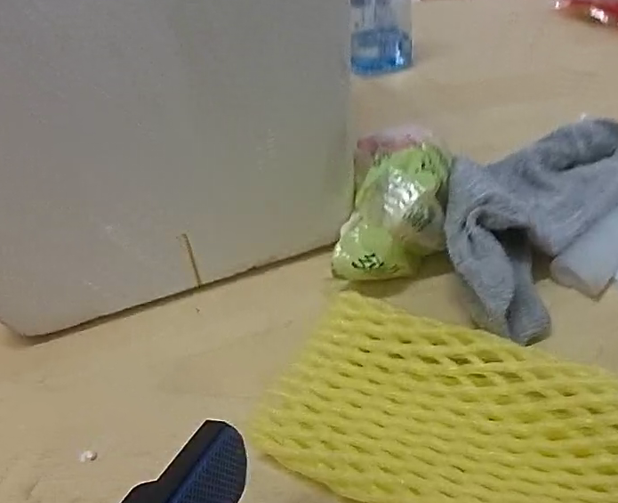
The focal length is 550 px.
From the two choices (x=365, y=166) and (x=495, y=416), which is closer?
(x=495, y=416)

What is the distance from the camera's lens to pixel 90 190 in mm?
177

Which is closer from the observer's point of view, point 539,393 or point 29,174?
point 539,393

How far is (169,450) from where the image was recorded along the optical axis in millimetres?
168

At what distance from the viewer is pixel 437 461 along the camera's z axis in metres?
0.139

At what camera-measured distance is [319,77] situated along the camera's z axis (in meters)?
0.176

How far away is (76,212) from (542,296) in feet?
0.570

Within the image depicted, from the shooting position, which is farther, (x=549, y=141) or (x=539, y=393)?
(x=549, y=141)

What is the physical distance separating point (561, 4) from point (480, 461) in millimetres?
452

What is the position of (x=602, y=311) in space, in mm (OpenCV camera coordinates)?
(108, 23, 182)

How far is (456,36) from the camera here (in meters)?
0.400

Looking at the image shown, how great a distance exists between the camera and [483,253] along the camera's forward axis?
175mm

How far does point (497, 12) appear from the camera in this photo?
1.460ft

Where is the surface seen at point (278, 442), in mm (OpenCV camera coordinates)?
(-11, 55, 153)

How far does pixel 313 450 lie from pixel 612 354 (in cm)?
10.8

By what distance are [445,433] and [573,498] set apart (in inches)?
1.59

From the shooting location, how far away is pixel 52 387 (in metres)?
0.192

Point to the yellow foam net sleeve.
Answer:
(465,447)

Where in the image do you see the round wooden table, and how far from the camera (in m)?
[20, 447], 0.174 m
